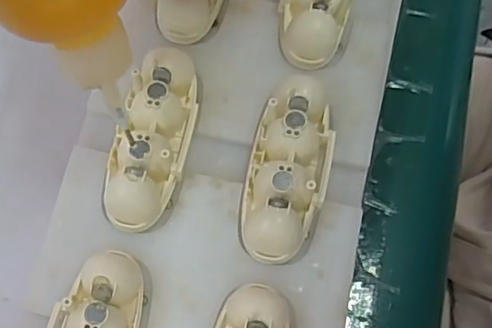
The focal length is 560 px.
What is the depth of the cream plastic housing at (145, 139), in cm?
18.4
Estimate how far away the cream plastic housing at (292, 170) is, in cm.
18.1
